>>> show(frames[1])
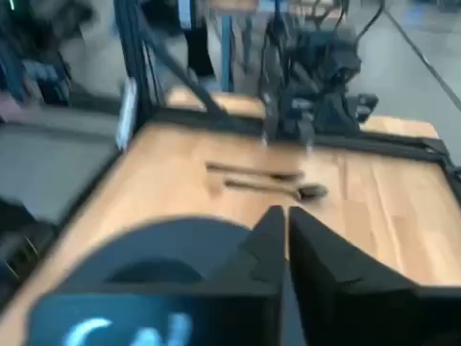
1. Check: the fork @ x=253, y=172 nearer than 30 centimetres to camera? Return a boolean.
false
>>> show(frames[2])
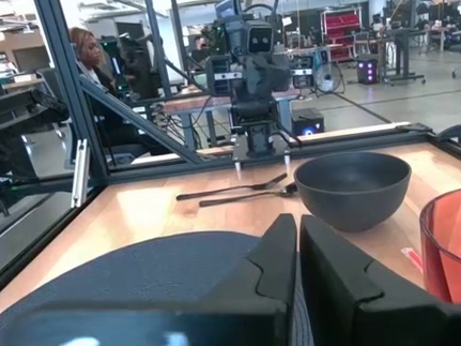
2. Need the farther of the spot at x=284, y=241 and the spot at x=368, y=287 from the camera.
Comparing the spot at x=368, y=287 and the spot at x=284, y=241, the more distant object is the spot at x=284, y=241.
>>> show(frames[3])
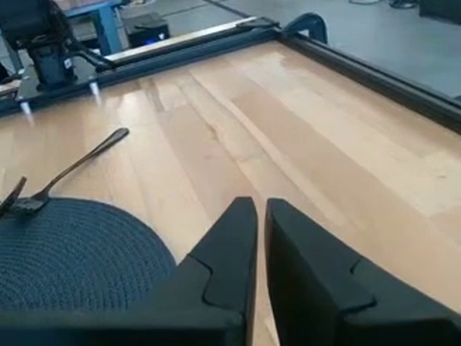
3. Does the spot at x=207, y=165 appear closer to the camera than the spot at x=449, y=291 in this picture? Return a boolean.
false
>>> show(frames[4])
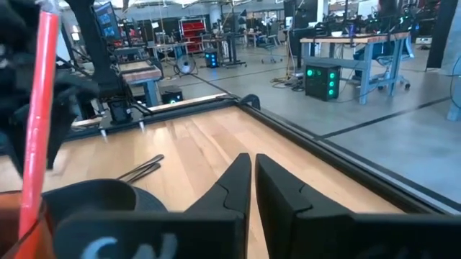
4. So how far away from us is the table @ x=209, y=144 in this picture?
In camera coordinates, the table @ x=209, y=144 has a depth of 56.0 centimetres.
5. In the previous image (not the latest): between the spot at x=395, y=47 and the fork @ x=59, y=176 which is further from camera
Of the spot at x=395, y=47 and the fork @ x=59, y=176, the more distant from the viewpoint is the spot at x=395, y=47.
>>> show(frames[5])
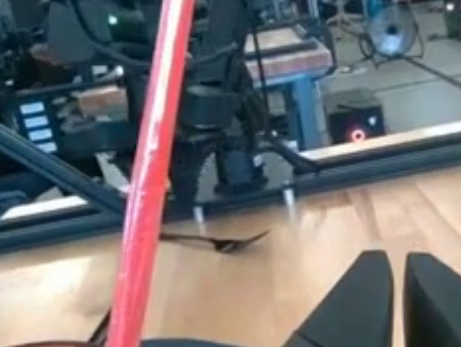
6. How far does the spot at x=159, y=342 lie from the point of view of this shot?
The camera is separated from the spot at x=159, y=342 by 52.6 centimetres.
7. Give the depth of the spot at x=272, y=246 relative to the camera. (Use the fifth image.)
Along the camera's viewing axis, the spot at x=272, y=246 is 65.4 centimetres out.
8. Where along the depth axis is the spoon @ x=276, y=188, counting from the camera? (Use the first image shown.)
The spoon @ x=276, y=188 is at a depth of 66.4 centimetres.
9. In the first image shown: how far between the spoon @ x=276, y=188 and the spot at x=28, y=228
Going straight from the spoon @ x=276, y=188 to the spot at x=28, y=228 covers 44.8 centimetres.
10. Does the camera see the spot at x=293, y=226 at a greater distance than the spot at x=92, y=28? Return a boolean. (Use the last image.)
true
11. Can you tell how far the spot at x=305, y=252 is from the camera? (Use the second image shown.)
From the look of it, the spot at x=305, y=252 is 9.1 centimetres from the camera.
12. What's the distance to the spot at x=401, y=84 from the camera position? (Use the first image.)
The z-distance from the camera to the spot at x=401, y=84 is 292.5 centimetres.
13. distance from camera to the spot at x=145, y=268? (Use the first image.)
The spot at x=145, y=268 has a depth from the camera of 48.1 centimetres.
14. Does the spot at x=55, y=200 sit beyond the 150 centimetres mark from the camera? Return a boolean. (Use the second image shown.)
false
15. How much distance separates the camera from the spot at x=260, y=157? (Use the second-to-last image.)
The spot at x=260, y=157 sits 9.9 centimetres from the camera.
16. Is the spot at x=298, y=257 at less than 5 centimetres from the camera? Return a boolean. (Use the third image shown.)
false
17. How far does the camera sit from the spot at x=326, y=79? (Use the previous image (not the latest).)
Looking through the camera, the spot at x=326, y=79 is about 295.0 centimetres away.
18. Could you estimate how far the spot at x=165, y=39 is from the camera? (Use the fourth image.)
The z-distance from the camera to the spot at x=165, y=39 is 447.8 centimetres.
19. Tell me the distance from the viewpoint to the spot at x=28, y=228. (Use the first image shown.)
The depth at the spot at x=28, y=228 is 50.8 centimetres.
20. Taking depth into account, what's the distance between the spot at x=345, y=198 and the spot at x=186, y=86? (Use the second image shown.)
The actual distance between the spot at x=345, y=198 and the spot at x=186, y=86 is close to 211.1 centimetres.
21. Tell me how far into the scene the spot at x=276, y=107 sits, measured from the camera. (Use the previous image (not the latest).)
Measured from the camera, the spot at x=276, y=107 is 299.7 centimetres away.
